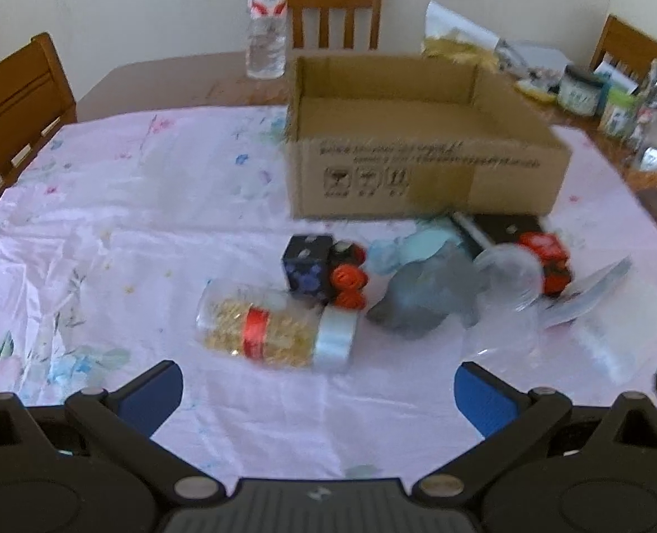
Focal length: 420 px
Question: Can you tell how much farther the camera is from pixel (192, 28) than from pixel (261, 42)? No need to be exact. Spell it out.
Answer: Sixty-four centimetres

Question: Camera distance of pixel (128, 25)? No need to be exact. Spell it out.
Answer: One hundred sixteen centimetres

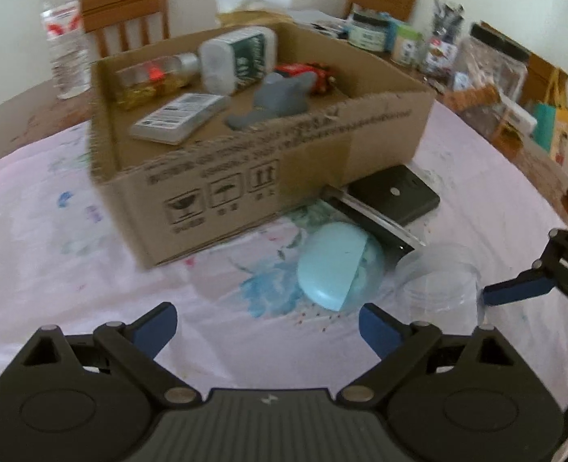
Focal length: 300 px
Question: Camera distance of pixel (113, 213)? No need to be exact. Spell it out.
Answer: Thirteen centimetres

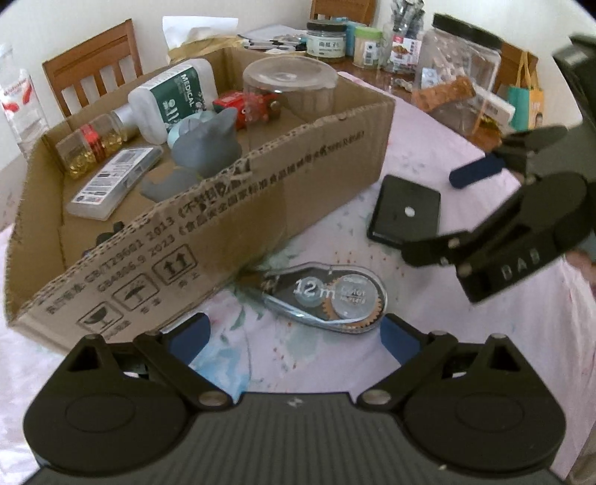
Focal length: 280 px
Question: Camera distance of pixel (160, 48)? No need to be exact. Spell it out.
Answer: Eighty-three centimetres

